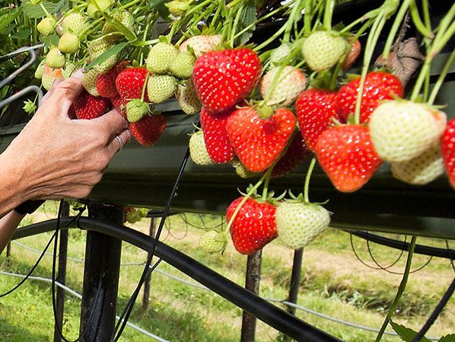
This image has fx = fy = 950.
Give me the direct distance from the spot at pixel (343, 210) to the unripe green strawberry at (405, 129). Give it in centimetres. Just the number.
25.5
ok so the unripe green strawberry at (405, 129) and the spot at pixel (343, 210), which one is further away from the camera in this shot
spot at pixel (343, 210)
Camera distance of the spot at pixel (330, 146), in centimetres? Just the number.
44.2
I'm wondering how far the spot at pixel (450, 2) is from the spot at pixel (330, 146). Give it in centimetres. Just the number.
14.6
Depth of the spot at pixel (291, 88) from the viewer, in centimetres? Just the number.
48.8
